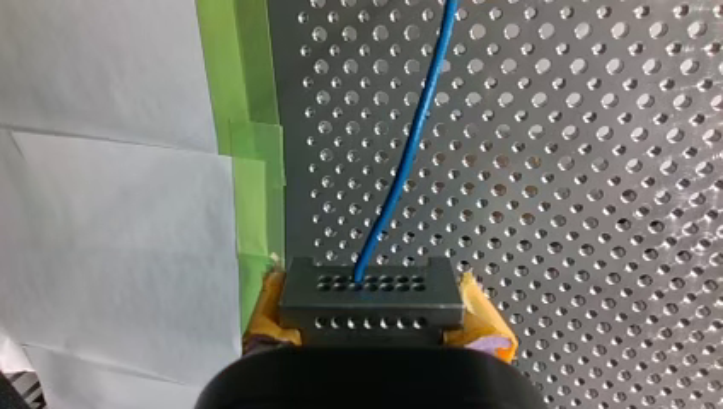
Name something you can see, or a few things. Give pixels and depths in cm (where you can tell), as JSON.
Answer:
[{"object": "green tape", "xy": [248, 154], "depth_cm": 37.8}, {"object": "connector", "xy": [370, 288]}]

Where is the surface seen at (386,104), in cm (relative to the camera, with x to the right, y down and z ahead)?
(1.5, -7.6, 34.1)

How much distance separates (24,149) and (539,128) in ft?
1.320

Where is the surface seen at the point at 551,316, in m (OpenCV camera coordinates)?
(0.137, 0.071, 0.376)

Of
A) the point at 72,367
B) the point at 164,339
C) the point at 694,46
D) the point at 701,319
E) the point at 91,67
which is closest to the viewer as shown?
the point at 694,46

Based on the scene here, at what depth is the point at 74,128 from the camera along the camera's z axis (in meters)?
0.410

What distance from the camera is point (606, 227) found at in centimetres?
34.2

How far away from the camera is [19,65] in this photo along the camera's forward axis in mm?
399

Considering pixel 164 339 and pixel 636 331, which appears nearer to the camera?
pixel 636 331

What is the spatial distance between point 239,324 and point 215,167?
0.141 m

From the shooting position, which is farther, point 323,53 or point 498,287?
point 498,287

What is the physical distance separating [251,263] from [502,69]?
9.41 inches

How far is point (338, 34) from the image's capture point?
33.1 cm

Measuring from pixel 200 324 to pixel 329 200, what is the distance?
182 millimetres

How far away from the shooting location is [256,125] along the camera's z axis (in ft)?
1.205

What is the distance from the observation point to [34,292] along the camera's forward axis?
50.9 centimetres

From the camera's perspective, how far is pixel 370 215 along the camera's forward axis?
1.233 ft

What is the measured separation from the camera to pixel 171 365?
1.619 ft
